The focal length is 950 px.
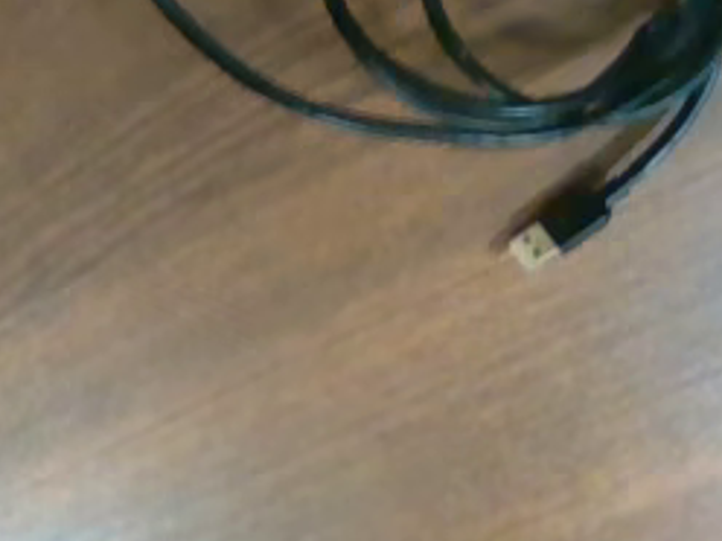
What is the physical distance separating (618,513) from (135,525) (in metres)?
0.178

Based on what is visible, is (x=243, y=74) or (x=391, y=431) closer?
(x=243, y=74)

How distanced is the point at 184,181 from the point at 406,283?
0.272 feet

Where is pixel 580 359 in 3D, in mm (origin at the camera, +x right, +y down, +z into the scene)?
(75, 30, 337)

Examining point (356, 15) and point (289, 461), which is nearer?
point (356, 15)

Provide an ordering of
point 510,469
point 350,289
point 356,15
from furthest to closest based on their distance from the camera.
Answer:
point 510,469, point 350,289, point 356,15

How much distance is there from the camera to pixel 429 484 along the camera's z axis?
35.0 centimetres

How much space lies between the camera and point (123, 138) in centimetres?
31.0

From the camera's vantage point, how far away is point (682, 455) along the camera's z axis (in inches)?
13.73

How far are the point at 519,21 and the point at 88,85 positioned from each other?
0.140 meters

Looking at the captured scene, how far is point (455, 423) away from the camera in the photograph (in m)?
0.343

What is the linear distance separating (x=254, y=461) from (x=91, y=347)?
0.238ft

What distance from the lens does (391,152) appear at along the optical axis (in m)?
0.314

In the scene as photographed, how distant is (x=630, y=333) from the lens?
0.335 meters

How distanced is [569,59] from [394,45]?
0.055 m

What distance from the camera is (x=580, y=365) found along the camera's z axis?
0.338 metres

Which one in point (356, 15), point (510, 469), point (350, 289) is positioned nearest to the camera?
point (356, 15)

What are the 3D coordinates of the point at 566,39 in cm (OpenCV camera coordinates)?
(6.4, -7.3, 30.5)

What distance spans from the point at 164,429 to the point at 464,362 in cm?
11.0

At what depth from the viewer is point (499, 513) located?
354 millimetres

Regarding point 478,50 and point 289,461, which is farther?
point 289,461

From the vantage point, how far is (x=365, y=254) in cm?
32.4

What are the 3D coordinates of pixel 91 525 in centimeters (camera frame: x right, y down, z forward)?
(-10.3, 9.7, 35.2)
